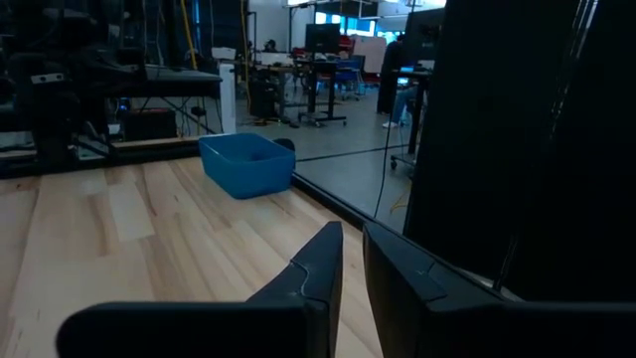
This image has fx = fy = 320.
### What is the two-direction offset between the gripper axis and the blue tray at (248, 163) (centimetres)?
12.6 centimetres left, 9.9 centimetres down

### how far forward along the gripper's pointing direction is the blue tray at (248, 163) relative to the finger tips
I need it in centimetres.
Approx. 39.5 centimetres

